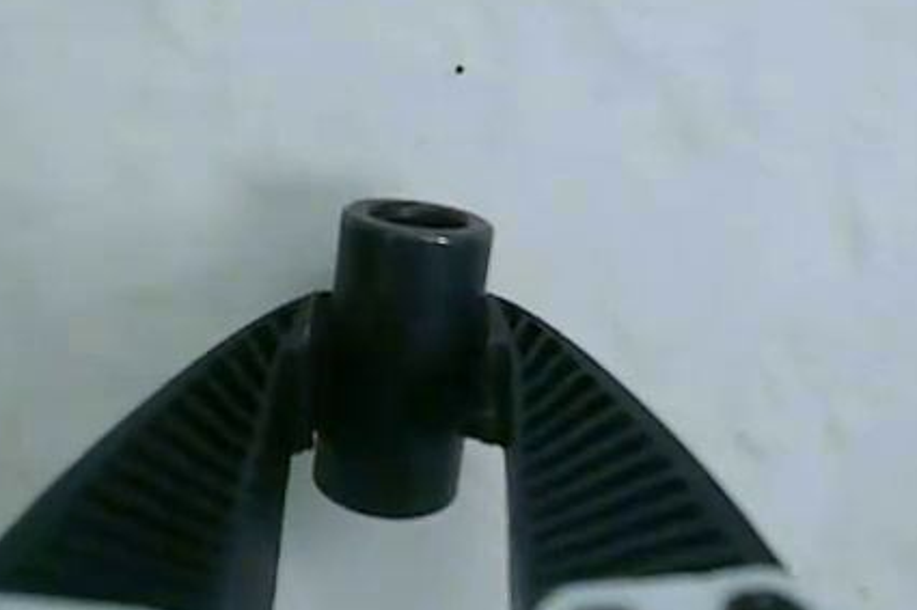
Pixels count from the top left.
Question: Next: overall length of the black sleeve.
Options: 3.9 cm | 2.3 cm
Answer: 3.9 cm

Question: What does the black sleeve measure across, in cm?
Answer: 1.9 cm

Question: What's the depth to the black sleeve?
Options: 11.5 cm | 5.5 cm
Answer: 11.5 cm

